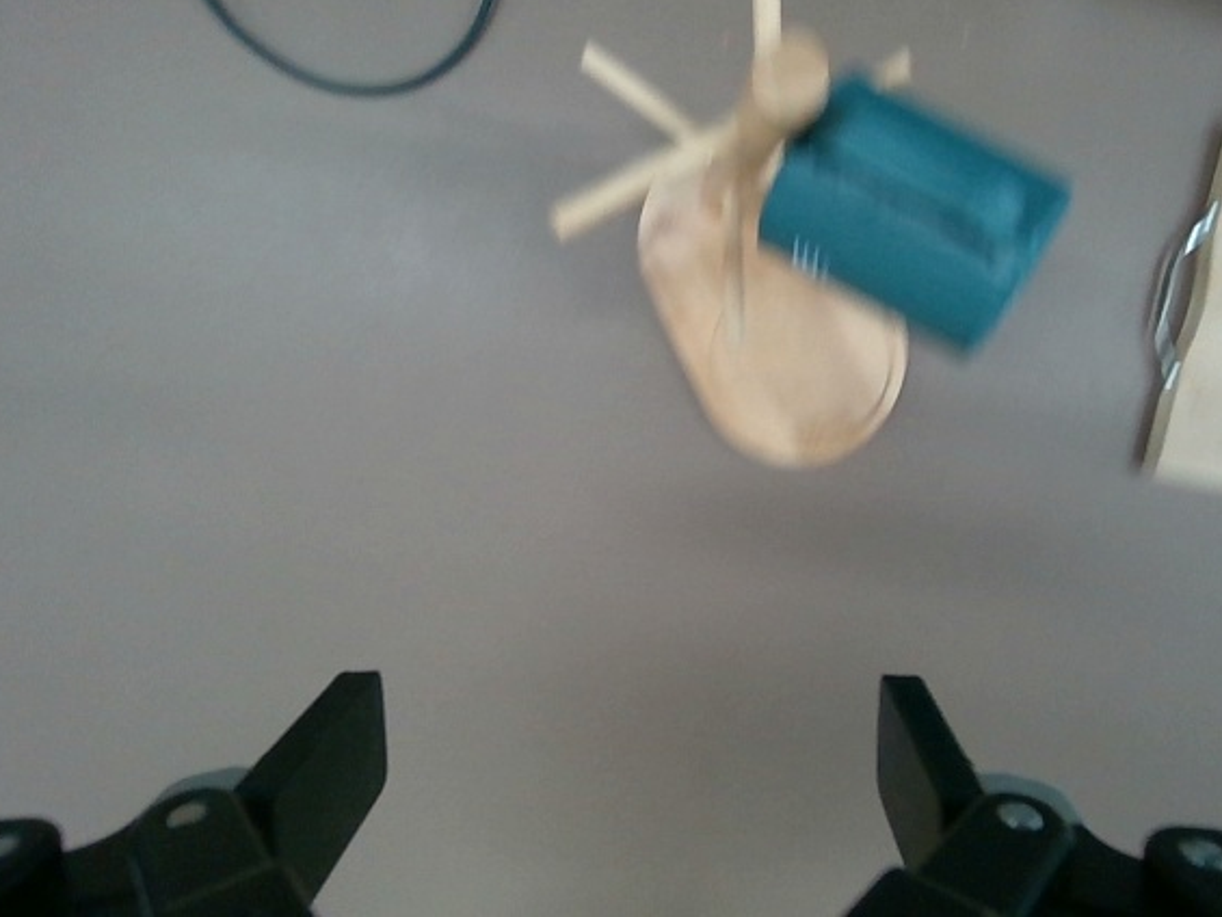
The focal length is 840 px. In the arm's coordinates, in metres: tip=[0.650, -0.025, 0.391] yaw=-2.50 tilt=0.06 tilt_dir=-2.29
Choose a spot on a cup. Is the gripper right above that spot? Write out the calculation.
Cup: at (915, 217)
Where the gripper would land: (637, 456)
Offset right in the picture ≈ 0.098 m
Offset up in the picture ≈ 0.116 m
Picture right, in the arm's axes = (cos(yaw), sin(yaw)) = (cos(-2.50), sin(-2.50)) = (-0.801, -0.598)
Picture up, in the arm's axes = (-sin(yaw), cos(yaw)) = (0.598, -0.801)
Move = offset right × picture right + offset up × picture up = 0.098 × (-0.801, -0.598) + 0.116 × (0.598, -0.801) = (-0.009, -0.152) m
New position = tip + move = (0.650, -0.025) + (-0.009, -0.152) = (0.641, -0.177) m
Distance to move = √((-0.009)² + (-0.152)²) = 0.152 m
Lined up (within 0.02 m)? 0.152 ≥ 0.02, so no
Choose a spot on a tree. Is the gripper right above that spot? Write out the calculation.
Tree: at (792, 370)
Where the gripper would land: (637, 456)
Offset right in the picture ≈ 0.103 m
Offset up in the picture ≈ 0.056 m
Picture right, in the arm's axes = (cos(yaw), sin(yaw)) = (cos(-2.50), sin(-2.50)) = (-0.801, -0.598)
Picture up, in the arm's axes = (-sin(yaw), cos(yaw)) = (0.598, -0.801)
Move = offset right × picture right + offset up × picture up = 0.103 × (-0.801, -0.598) + 0.056 × (0.598, -0.801) = (-0.049, -0.106) m
New position = tip + move = (0.650, -0.025) + (-0.049, -0.106) = (0.601, -0.131) m
Distance to move = √((-0.049)² + (-0.106)²) = 0.117 m
Lined up (within 0.02 m)? 0.117 ≥ 0.02, so no
